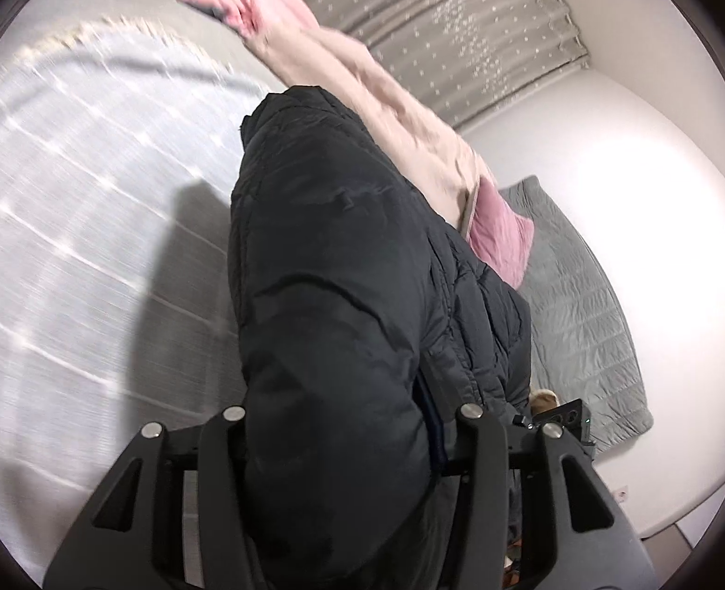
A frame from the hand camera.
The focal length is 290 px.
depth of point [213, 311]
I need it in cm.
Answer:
It's 18.9cm away.
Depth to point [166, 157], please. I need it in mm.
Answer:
Maybe 209mm.
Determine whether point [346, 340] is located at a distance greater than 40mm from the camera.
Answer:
Yes
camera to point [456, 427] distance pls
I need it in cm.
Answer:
Estimated at 7.6cm.
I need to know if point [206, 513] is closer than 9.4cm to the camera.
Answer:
Yes
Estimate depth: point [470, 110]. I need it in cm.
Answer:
It's about 208.9cm away.
